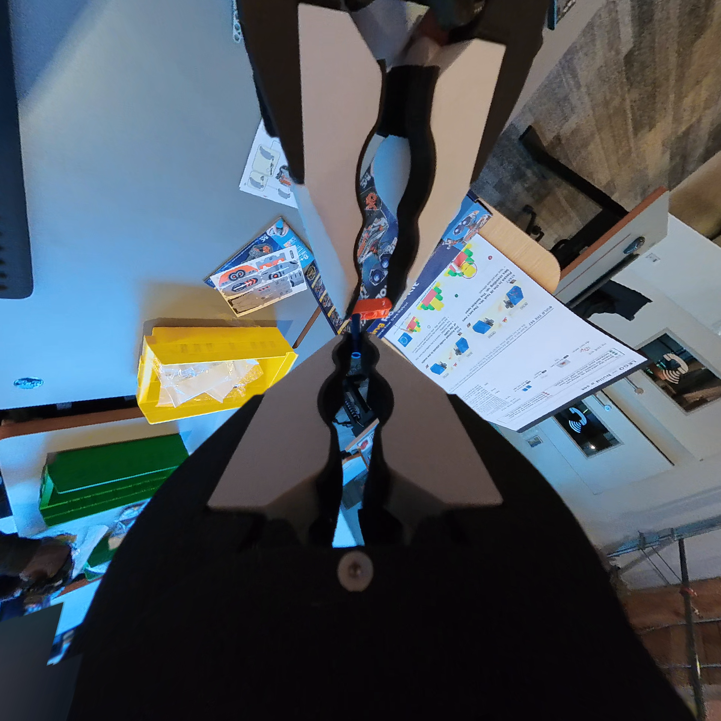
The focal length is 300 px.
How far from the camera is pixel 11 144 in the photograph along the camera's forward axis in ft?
1.001

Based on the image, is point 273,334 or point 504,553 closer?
point 504,553

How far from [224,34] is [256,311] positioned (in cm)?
43.8

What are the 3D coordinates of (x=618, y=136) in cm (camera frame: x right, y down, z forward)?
(173.7, -150.7, 203.5)

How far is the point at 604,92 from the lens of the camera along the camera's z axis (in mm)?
1645

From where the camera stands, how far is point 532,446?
14.389 ft

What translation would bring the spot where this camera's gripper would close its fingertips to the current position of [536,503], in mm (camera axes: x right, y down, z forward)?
(39, 44, -89)

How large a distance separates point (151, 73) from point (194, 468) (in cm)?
45.6

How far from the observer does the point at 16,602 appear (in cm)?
118.4

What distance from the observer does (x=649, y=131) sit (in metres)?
2.164

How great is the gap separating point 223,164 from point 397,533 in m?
0.569

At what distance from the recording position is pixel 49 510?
0.769m

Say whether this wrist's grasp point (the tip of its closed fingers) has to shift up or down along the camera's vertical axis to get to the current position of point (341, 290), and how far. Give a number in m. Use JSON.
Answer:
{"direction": "up", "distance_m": 0.018}

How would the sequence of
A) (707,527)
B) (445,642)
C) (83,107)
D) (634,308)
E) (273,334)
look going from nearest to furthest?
(445,642) < (83,107) < (273,334) < (634,308) < (707,527)

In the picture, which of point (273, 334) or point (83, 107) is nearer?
point (83, 107)

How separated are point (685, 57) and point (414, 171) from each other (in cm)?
295.3

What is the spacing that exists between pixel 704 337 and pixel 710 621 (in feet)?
8.800

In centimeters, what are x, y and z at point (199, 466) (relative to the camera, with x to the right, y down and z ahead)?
(-3.8, 2.5, 7.2)

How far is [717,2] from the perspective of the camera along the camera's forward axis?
1519 mm

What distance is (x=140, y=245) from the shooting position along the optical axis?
1.493ft

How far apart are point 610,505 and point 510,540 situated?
513.8 cm

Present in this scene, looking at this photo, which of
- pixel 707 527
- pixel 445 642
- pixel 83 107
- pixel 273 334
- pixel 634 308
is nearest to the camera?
pixel 445 642

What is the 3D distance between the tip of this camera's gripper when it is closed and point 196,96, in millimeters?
405

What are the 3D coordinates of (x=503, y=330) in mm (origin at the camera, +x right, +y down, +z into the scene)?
(256, -54, 543)

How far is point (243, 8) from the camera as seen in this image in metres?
0.074

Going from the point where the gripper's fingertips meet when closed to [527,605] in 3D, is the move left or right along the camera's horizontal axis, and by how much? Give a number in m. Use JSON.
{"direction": "right", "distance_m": 0.027}
